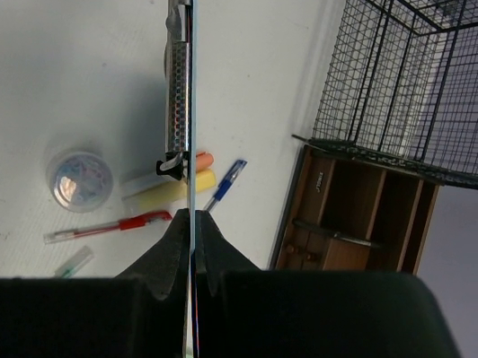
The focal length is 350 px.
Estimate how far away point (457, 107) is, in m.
0.59
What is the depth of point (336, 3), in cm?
52.5
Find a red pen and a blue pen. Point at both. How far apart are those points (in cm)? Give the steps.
Red pen: at (161, 215), depth ≈ 43.2 cm
Blue pen: at (239, 164), depth ≈ 47.2 cm
Gap in the image plane ≈ 11.8 cm
Depth gap = 47.2 - 43.2 = 4.0 cm
Straight-line distance = sqrt(gap in the image plane^2 + depth gap^2) = sqrt(11.8^2 + 4.0^2) = 12.5 cm
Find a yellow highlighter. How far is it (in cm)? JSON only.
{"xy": [167, 193], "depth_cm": 42.5}
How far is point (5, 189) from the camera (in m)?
0.36
